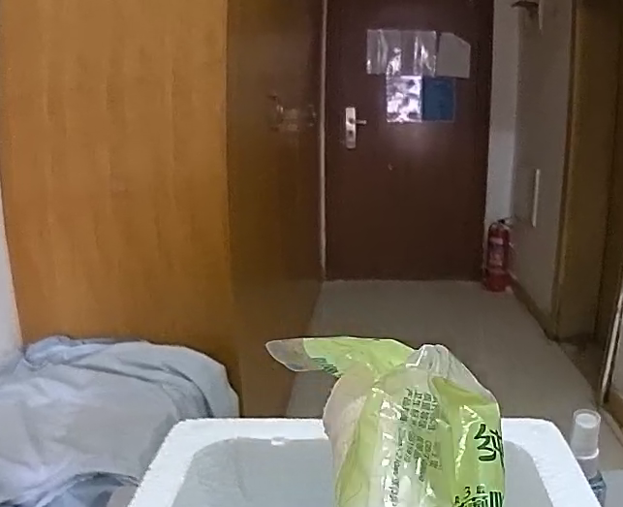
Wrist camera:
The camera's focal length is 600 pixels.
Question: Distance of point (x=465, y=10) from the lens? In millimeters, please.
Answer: Roughly 3506 millimeters.

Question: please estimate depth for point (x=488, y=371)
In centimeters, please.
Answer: Roughly 245.1 centimeters.

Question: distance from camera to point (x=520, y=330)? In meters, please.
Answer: Roughly 2.948 meters.

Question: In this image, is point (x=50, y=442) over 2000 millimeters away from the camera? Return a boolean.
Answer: False

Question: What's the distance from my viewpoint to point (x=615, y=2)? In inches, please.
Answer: Roughly 92.3 inches.

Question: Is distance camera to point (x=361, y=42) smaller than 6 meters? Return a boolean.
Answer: True

